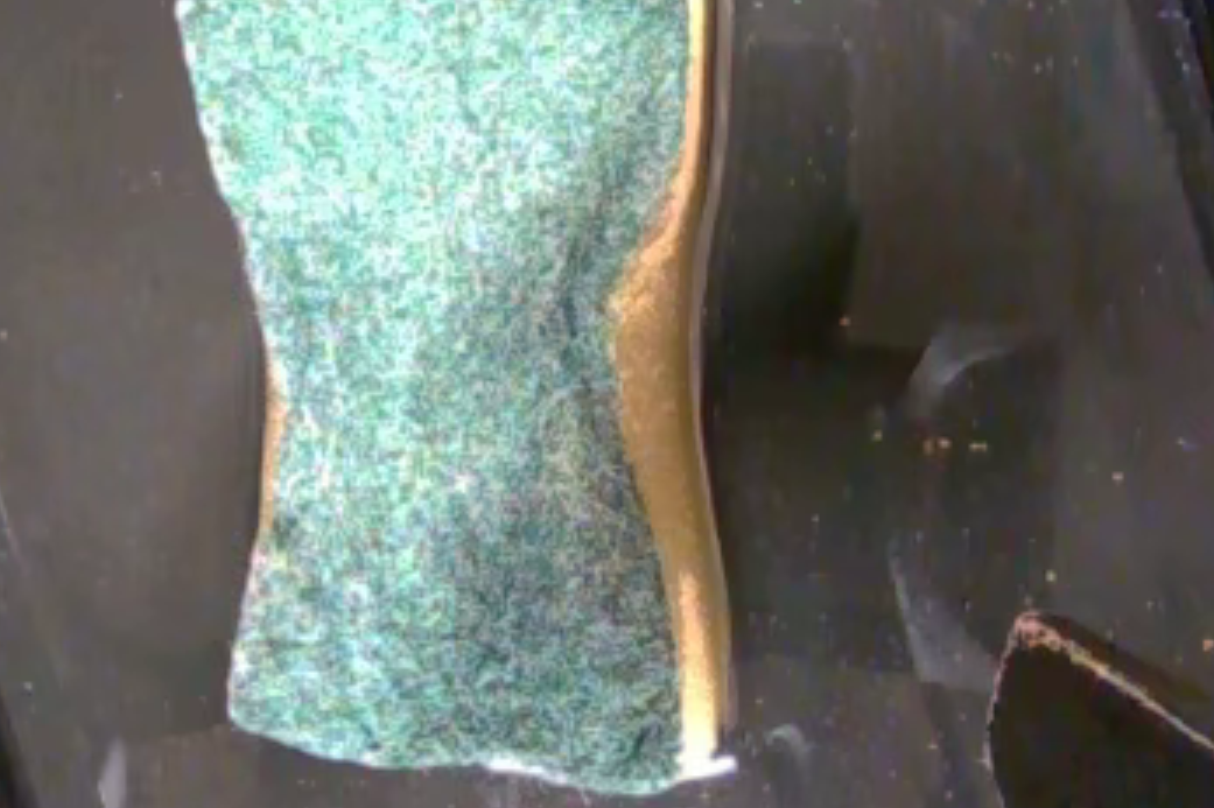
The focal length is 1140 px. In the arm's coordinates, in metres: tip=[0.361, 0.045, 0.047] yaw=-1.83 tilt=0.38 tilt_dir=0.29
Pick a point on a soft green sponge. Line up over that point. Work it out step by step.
Soft green sponge: at (456, 351)
Going straight down, the gripper lands at: (495, 557)
Gap right in the image ≈ -0.004 m
Gap up in the image ≈ 0.023 m
Image right, in the arm's axes = (cos(yaw), sin(yaw)) = (cos(-1.83), sin(-1.83)) = (-0.256, -0.967)
Image up, in the arm's axes = (-sin(yaw), cos(yaw)) = (0.967, -0.256)
Move = gap right * image right + gap up * image up = -0.004 * (-0.256, -0.967) + 0.023 * (0.967, -0.256) = (0.023, -0.002) m
New position = tip + move = (0.361, 0.045) + (0.023, -0.002) = (0.384, 0.043) m
Length of the move = sqrt(0.023^2 + (-0.002)^2) = 0.023 m
Lined up before the move (within 0.02 m)? 0.023 >= 0.02, so no
